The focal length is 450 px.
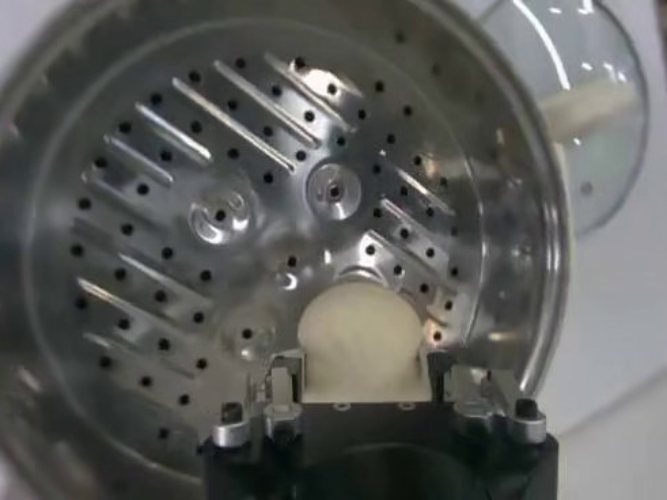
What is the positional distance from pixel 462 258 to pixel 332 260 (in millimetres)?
99

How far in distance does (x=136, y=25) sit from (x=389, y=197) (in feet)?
0.569

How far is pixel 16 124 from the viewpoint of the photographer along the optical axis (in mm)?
177

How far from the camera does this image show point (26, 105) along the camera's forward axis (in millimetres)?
177

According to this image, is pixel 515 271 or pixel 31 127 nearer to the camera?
pixel 31 127

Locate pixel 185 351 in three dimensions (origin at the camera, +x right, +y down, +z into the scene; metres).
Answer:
(-0.086, 0.059, 0.262)

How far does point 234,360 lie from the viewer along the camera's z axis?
27.2cm

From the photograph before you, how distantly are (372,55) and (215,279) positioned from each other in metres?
0.173

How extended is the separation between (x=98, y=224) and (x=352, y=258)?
0.150 m

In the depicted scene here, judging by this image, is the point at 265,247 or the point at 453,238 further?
the point at 453,238

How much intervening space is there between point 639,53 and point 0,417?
2.454 ft

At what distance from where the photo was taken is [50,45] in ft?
0.561

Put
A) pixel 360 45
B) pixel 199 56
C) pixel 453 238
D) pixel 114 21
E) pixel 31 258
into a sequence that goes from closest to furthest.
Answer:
pixel 114 21, pixel 31 258, pixel 199 56, pixel 360 45, pixel 453 238

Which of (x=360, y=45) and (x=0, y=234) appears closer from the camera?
(x=0, y=234)

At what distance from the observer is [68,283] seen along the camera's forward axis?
0.241 metres

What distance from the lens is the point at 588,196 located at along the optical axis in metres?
0.543

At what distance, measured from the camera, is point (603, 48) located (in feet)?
1.844

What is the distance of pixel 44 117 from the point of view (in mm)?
207

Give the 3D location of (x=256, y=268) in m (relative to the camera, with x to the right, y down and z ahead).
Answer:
(-0.047, 0.011, 0.274)

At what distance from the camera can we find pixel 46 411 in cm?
21.9

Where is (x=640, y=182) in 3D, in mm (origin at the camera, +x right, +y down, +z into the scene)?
(401, -88, 572)

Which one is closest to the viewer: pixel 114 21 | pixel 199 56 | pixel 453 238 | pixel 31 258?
pixel 114 21
